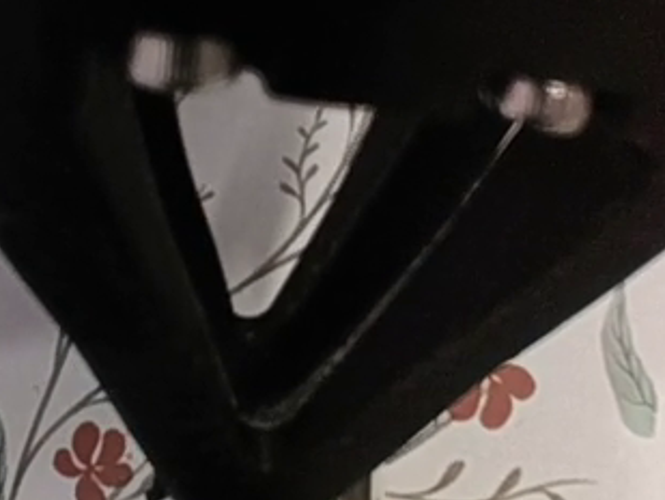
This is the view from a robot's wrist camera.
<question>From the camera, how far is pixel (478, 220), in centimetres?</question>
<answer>Roughly 5.9 centimetres.</answer>
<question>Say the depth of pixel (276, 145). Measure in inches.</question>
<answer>Depth: 5.9 inches.</answer>
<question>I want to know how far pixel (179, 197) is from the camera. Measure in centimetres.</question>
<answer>The camera is 6.6 centimetres from pixel (179, 197).</answer>
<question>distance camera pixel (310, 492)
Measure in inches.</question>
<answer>I'd say 3.1 inches.</answer>
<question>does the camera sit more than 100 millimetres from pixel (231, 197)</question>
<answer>Yep</answer>
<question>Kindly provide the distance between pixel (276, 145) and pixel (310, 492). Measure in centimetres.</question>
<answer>About 8.5 centimetres.</answer>
